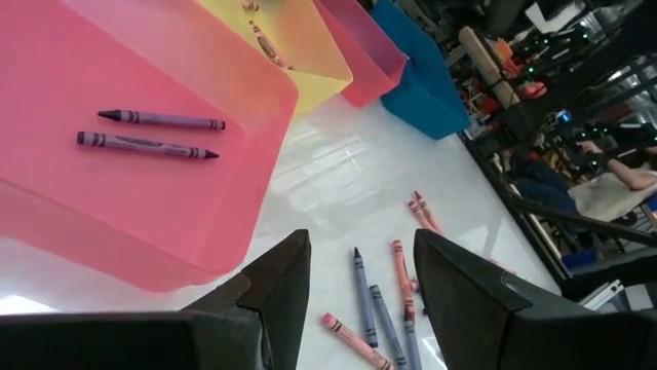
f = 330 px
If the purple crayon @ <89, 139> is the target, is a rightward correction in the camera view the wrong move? yes
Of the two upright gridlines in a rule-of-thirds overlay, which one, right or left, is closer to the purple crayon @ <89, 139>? left
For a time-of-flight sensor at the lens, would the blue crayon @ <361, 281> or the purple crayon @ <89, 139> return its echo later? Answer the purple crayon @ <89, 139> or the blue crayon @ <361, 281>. the blue crayon
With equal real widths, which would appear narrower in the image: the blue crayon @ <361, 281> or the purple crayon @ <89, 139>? the blue crayon
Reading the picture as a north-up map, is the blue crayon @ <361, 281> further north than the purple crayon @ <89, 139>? no
